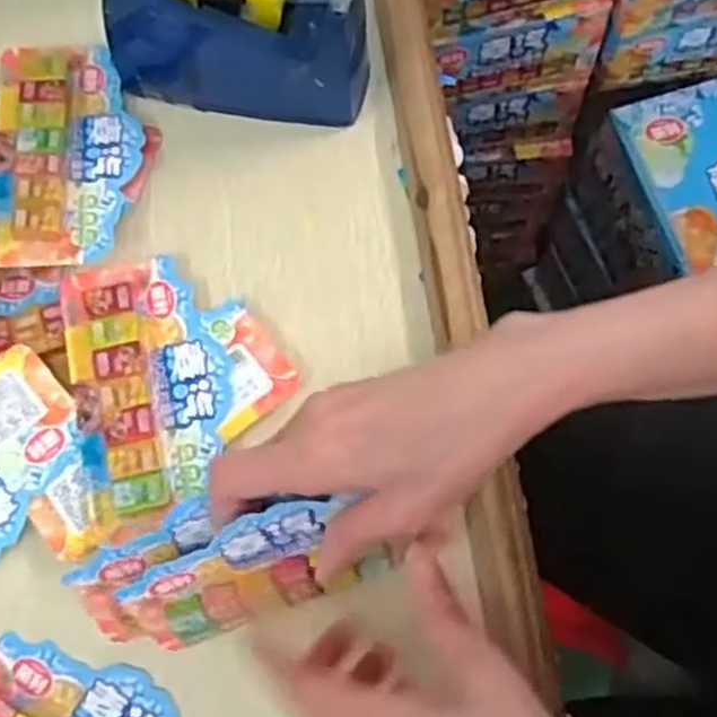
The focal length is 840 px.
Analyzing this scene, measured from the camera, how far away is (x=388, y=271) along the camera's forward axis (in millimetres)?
452

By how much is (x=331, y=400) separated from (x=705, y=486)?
263 mm

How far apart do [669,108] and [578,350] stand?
0.453 m

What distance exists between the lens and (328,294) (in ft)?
1.486

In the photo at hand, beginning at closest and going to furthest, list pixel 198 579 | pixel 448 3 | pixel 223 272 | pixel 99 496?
pixel 198 579 → pixel 99 496 → pixel 223 272 → pixel 448 3

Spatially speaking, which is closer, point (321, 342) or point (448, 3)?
point (321, 342)

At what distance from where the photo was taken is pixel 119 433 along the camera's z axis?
0.416 meters

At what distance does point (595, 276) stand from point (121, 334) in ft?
1.824

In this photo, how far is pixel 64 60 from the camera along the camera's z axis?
48.4cm

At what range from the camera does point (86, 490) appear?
0.415 m

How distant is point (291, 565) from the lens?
376 millimetres

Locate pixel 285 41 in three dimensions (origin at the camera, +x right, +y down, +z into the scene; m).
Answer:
(-0.038, -0.163, 0.431)

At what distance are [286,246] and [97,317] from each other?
0.107 metres

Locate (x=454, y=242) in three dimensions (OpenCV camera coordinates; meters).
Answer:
(0.052, -0.062, 0.449)

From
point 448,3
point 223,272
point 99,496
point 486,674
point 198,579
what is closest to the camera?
point 486,674

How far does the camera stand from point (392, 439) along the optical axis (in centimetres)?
31.9

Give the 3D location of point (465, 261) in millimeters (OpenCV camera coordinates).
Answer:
(57, -52, 447)

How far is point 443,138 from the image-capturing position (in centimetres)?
46.6

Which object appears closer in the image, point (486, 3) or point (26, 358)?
point (26, 358)

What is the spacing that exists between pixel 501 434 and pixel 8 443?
0.252 meters

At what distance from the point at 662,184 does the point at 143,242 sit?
16.53 inches

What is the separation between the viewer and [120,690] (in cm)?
39.9

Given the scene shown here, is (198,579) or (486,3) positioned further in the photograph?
(486,3)
